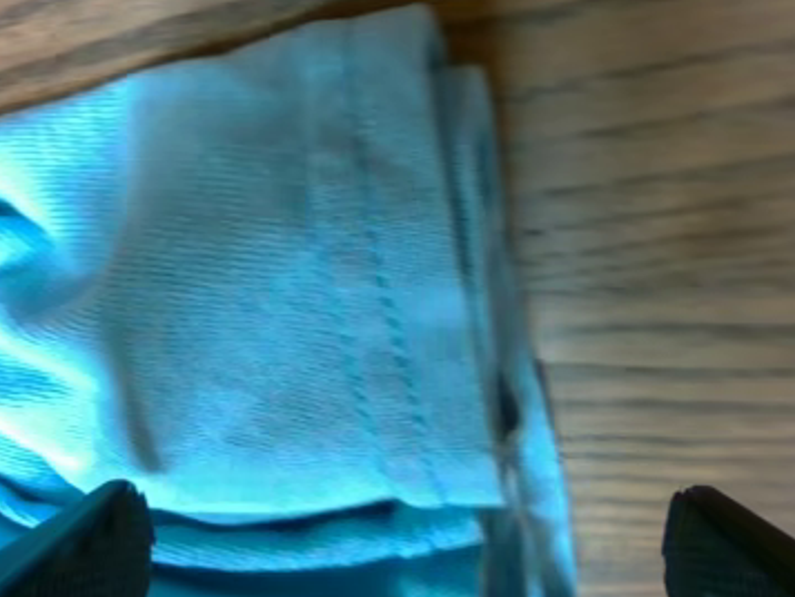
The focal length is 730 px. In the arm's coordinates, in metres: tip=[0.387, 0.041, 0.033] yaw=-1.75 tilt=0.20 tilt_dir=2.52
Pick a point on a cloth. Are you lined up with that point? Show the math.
Cloth: at (161, 286)
Spot straight below the gripper: (412, 442)
Offset right in the picture ~ -0.037 m
Offset up in the picture ~ 0.021 m
Picture right, in the arm's axes = (cos(yaw), sin(yaw)) = (cos(-1.75), sin(-1.75)) = (-0.178, -0.984)
Picture up, in the arm's axes = (-sin(yaw), cos(yaw)) = (0.984, -0.178)
Move = offset right * picture right + offset up * picture up = -0.037 * (-0.178, -0.984) + 0.021 * (0.984, -0.178) = (0.027, 0.033) m
Target = tip + move = (0.387, 0.041) + (0.027, 0.033) = (0.414, 0.074) m
Distance to move = sqrt(0.027**2 + 0.033**2) = 0.043 m
Lined up (within 0.02 m)? 0.043 >= 0.02, so no
